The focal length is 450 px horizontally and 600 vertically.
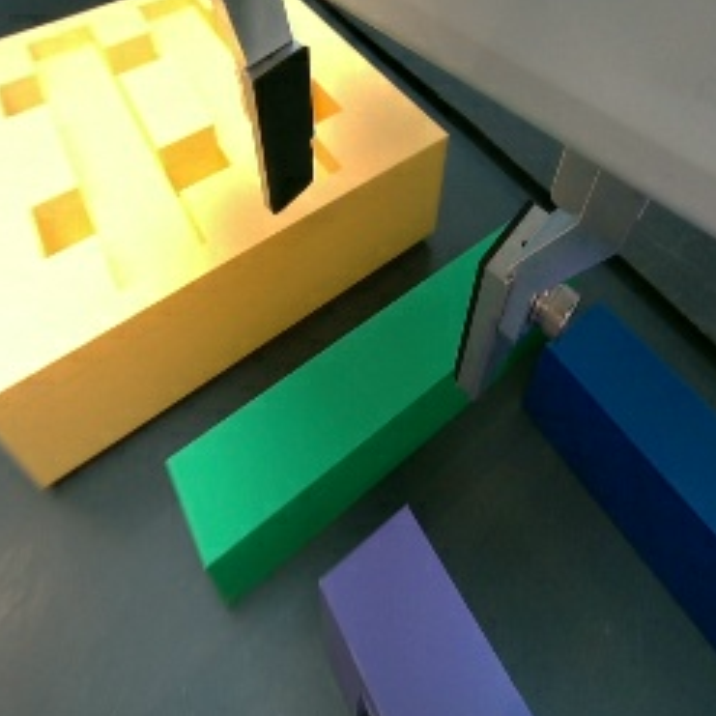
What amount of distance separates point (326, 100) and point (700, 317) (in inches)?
8.74

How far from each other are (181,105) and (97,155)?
0.050 metres

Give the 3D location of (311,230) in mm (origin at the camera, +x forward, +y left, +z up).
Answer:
(214, 22, 45)

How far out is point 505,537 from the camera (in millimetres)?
194

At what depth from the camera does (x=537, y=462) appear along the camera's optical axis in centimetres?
21.2

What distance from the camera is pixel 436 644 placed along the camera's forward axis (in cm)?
11.2

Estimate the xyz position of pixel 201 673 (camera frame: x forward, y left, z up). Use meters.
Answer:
(0.166, 0.059, -0.089)

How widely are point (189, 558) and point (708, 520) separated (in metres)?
0.197

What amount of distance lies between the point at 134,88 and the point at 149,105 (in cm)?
1.9

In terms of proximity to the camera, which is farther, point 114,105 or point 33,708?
point 114,105

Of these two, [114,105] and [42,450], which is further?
[114,105]

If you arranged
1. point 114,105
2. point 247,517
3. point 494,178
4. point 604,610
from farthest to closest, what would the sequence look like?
point 494,178 > point 114,105 > point 604,610 > point 247,517

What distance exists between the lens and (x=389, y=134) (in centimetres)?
23.9

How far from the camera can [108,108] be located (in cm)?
26.6

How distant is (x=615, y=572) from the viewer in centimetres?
18.8

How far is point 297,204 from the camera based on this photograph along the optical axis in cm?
21.1

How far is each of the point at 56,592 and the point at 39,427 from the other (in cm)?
5.1

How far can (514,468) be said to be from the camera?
210 millimetres

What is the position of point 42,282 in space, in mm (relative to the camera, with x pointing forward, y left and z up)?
(186, 133, 24)

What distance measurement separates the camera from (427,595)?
117 mm

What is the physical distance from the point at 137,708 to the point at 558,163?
12.14 inches

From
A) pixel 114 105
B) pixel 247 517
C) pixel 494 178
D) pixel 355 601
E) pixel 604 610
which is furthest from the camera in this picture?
pixel 494 178

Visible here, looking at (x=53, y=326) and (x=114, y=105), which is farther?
(x=114, y=105)
